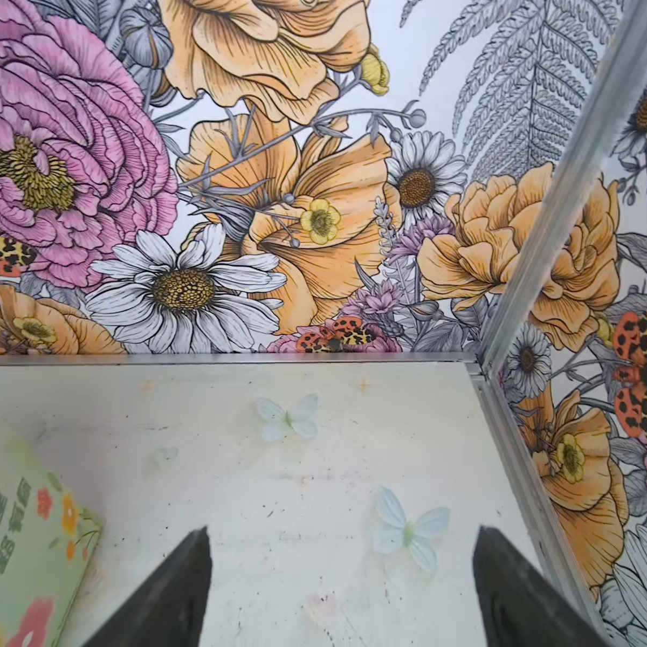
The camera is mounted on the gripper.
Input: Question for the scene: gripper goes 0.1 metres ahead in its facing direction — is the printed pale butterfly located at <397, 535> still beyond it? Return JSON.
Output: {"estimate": true}
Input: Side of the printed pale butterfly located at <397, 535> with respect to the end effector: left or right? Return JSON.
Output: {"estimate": "right"}
